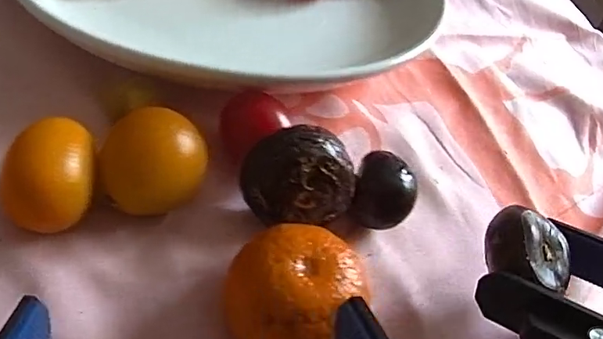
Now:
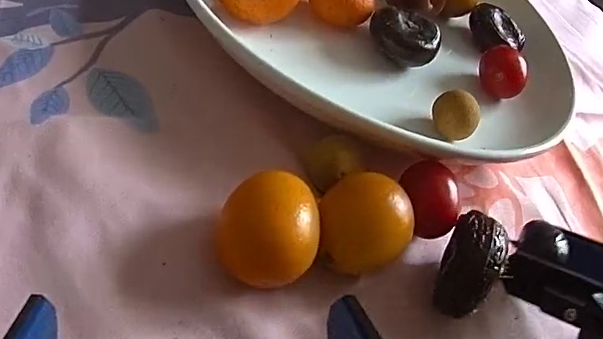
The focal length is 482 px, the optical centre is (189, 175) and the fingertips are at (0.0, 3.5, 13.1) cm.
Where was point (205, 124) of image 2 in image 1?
[20, 87]
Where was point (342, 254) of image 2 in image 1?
[120, 193]
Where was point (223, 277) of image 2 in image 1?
[13, 226]
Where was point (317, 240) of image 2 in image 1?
[90, 182]
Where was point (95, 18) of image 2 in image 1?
out of view
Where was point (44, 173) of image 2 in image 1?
out of view
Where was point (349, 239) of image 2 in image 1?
[122, 177]
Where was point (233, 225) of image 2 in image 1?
[8, 176]
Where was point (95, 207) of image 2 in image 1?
out of view
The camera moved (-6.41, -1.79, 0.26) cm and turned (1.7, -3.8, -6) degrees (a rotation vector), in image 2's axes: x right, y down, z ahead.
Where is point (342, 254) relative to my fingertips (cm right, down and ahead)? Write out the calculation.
Match in image 1: (120, 193)
Lens distortion: small
Without the rotation = (120, 193) rotated by (-1.7, 3.8, 6) degrees = (150, 202)
Shift in x = 150 - 342 = -192 px
Pixels from centre = 150 - 189 = -39 px
Depth = (focal length × move right - pixels from centre × move ahead) / shift = (482 × (-6.41) - (-39) × 0.26) / (-192) = (-3089.62 - (-10.14)) / (-192) = -3079.48 / (-192) = 16.0 cm
Right of the camera ≈ 5.3 cm
Down from the camera ≈ 2.7 cm
Offset = (right, down, depth) - fingertips = (5.3, 2.7, 16.0) - (0.0, 3.5, 13.1) = (5.3, -0.8, 2.9) cm
If I closed now, would that point be between the fingertips? no
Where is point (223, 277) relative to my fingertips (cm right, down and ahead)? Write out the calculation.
Match in image 1: (13, 226)
Lens distortion: small
Without the rotation = (13, 226) rotated by (-1.7, 3.8, 6) degrees = (43, 223)
Shift in x = 43 - 223 = -180 px
Pixels from centre = 43 - 189 = -146 px
Depth = (focal length × move right - pixels from centre × move ahead) / shift = (482 × (-6.41) - (-146) × 0.26) / (-180) = (-3089.62 - (-37.96)) / (-180) = -3051.66 / (-180) = 17.0 cm
Right of the camera = (x - centre x) × depth / focal length = (223 - 189) × 17.0 / 482 = 1.2 cm
Down from the camera = (y - centre y) × depth / focal length = (277 - 175) × 17.0 / 482 = 3.6 cm
Offset = (right, down, depth) - fingertips = (1.2, 3.6, 17.0) - (0.0, 3.5, 13.1) = (1.2, 0.1, 3.9) cm
If I closed now, would that point be between the fingertips? no
